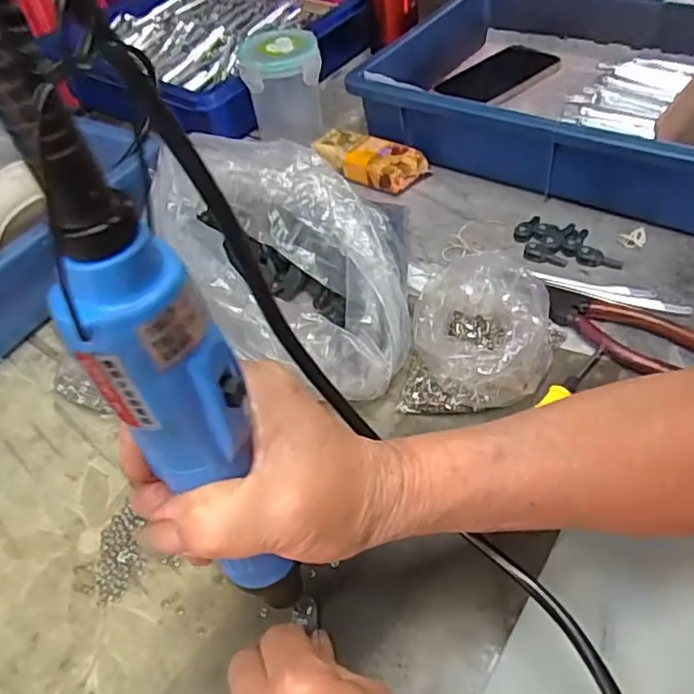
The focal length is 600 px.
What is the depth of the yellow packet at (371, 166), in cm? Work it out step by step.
Edges: (312, 144), (422, 177)
Real size ≈ 11.4 cm
Size in the image = √((422 - 312)² + (177 - 144)²) = 115 px
Distance from the camera = focal length × real size / size in the image = 600 × 11.4 / 115 = 59.5 cm
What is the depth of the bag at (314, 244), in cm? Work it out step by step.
Edges: (199, 134), (375, 400)
Real size ≈ 22.8 cm
Size in the image = √((375 - 199)² + (400 - 134)²) = 319 px
Distance from the camera = focal length × real size / size in the image = 600 × 22.8 / 319 = 42.9 cm
